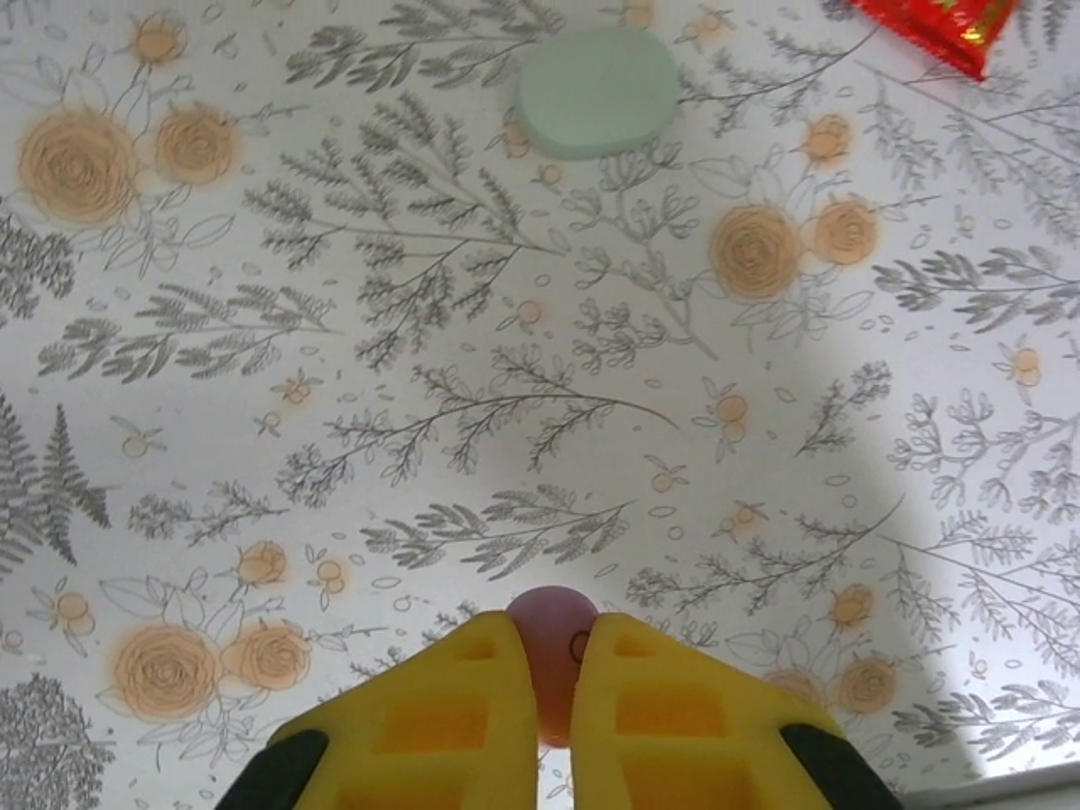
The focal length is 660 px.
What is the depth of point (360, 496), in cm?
26.2
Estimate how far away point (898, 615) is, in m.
0.295
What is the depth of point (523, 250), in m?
0.261
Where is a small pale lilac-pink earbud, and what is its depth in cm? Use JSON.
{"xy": [552, 611], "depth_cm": 8.9}
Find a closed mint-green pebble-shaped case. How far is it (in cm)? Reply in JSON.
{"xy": [599, 88], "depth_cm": 23.6}
